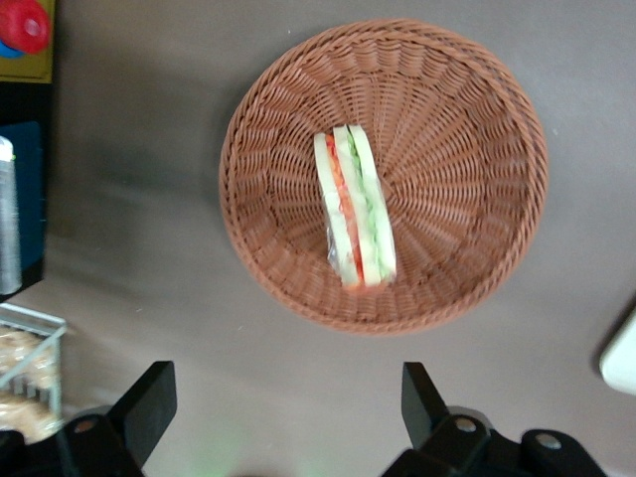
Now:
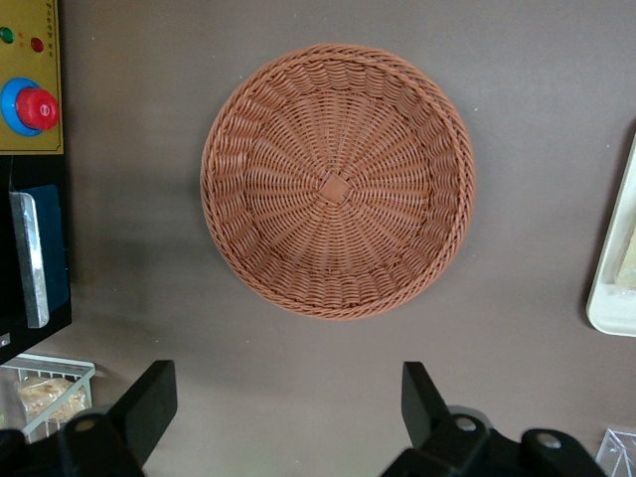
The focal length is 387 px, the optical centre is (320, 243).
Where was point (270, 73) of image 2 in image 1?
[335, 42]
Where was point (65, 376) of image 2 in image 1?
[30, 331]
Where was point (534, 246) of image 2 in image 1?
[568, 290]
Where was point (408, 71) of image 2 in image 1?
[503, 77]
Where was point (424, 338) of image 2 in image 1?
[429, 356]
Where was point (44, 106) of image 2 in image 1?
[32, 22]
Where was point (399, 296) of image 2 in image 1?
[421, 322]
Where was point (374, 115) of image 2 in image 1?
[440, 116]
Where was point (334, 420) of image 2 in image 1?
[316, 416]
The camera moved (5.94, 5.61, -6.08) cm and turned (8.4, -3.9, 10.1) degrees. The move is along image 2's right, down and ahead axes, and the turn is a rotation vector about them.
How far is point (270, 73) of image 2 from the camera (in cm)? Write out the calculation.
Same point in image 1: (335, 42)
Lens distortion: small
With the camera's turn undone = (335, 42) rotated by (-8.4, 3.9, -10.1) degrees = (331, 107)
Disparity in x = 331 - 270 = 61 px
Pixels from centre = 331 - 320 = 11 px
Depth = (focal length * move right - pixels from centre * move ahead) / disparity = (387 * 5.94 - 11 * (-6.08)) / 61 = (2298.78 - (-66.88)) / 61 = 2365.66 / 61 = 38.8 cm
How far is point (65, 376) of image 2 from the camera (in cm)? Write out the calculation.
Same point in image 1: (30, 331)
Lens distortion: small
With the camera's turn undone = (30, 331) rotated by (-8.4, 3.9, -10.1) degrees = (80, 436)
Disparity in y = 436 - 376 = 60 px
Pixels from centre = 436 - 243 = 193 px
Depth = (focal length * move down - pixels from centre * move ahead) / disparity = (387 * 5.61 - 193 * (-6.08)) / 60 = (2171.07 - (-1173.44)) / 60 = 3344.51 / 60 = 55.7 cm
